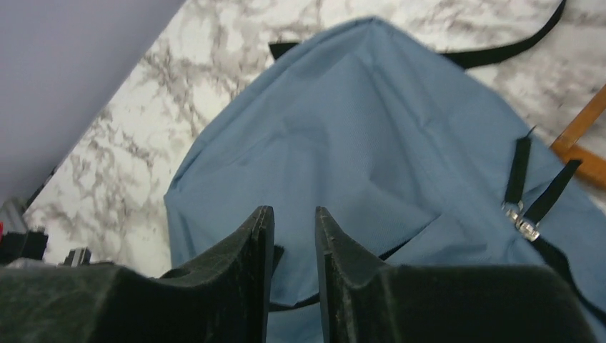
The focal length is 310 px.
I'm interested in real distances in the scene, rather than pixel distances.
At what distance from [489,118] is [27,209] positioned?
717mm

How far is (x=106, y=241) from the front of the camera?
438 millimetres

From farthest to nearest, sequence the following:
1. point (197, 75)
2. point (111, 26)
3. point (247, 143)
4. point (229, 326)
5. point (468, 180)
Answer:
point (111, 26)
point (197, 75)
point (247, 143)
point (468, 180)
point (229, 326)

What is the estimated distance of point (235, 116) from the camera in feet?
1.029

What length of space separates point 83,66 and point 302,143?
494 millimetres

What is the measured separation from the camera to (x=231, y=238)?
10.2cm

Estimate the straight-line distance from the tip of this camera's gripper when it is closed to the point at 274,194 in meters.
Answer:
0.101

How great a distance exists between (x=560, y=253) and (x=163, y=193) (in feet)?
1.389

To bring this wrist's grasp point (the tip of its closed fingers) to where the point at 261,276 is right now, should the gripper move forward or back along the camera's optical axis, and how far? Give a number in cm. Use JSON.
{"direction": "back", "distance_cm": 4.0}

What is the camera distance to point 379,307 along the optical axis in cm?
3.5

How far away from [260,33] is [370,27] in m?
0.227

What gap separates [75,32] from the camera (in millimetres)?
494

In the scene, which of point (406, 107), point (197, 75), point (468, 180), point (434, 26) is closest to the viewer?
point (468, 180)

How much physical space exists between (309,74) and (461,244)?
0.184m

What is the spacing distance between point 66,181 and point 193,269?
574 millimetres

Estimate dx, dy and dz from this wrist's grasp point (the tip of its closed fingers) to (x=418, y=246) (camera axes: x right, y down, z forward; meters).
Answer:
(0.078, 0.028, 0.049)

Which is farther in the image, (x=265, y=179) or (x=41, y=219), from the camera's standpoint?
(x=41, y=219)

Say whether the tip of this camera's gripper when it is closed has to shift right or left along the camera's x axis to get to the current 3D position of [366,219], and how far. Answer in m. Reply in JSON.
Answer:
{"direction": "right", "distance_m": 0.047}

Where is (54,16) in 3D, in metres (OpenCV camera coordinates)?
(-0.382, -0.239, 0.467)

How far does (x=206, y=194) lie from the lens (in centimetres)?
28.9

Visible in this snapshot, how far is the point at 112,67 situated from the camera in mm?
557

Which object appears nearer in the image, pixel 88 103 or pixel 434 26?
pixel 434 26

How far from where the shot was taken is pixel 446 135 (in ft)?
0.746

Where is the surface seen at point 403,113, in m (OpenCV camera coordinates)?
(0.077, -0.046, 0.242)

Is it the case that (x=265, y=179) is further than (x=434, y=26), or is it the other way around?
(x=434, y=26)

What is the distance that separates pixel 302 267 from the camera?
0.728ft

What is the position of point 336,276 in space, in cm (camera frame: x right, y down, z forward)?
(0.7, 2.2, 6.6)
